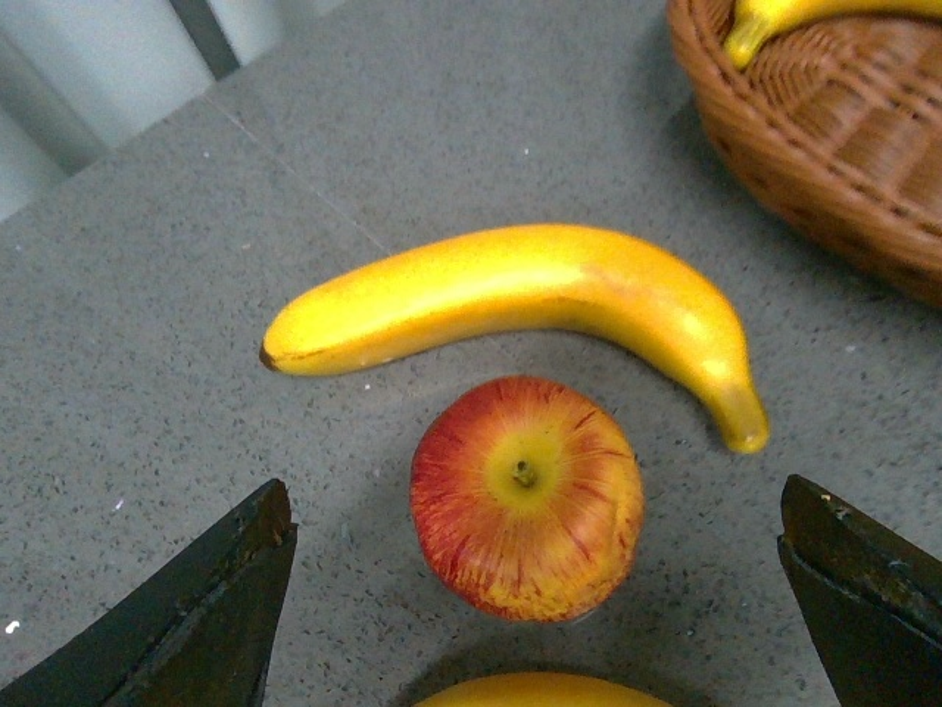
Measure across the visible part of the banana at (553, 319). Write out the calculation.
Real size ≈ 15.6 cm
Edge pixels: (330, 281), (746, 353)
Apparent size = √((746 − 330)² + (353 − 281)²) = 422 px
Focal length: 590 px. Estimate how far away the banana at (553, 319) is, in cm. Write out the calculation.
Distance from the camera = focal length × real size ÷ apparent size = 590 × 15.6 ÷ 422 = 21.8 cm
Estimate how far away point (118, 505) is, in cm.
23.4
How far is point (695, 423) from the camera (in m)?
0.222
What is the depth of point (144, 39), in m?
0.322
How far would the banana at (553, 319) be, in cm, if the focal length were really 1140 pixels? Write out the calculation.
Distance from the camera = focal length × real size ÷ apparent size = 1140 × 15.6 ÷ 422 = 42.1 cm
